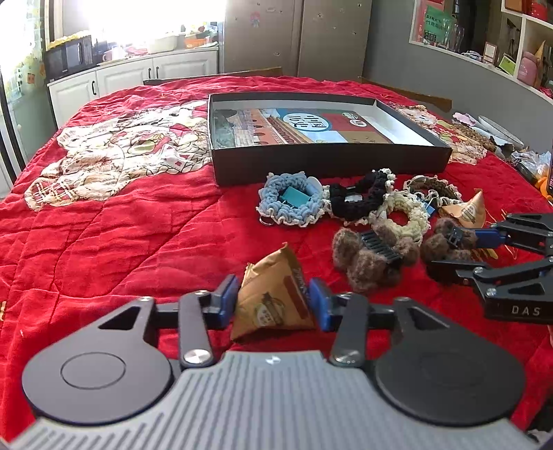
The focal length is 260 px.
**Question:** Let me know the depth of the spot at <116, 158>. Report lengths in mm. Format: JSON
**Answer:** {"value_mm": 289}

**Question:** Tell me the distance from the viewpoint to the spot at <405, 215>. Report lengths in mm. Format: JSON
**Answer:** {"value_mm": 226}

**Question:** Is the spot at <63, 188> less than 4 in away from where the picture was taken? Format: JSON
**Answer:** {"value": false}

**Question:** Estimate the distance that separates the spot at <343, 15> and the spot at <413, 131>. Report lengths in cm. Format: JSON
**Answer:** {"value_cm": 138.4}

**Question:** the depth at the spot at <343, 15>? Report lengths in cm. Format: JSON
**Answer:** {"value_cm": 116.4}

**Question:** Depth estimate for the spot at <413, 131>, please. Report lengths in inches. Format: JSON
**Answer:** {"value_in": 14.2}

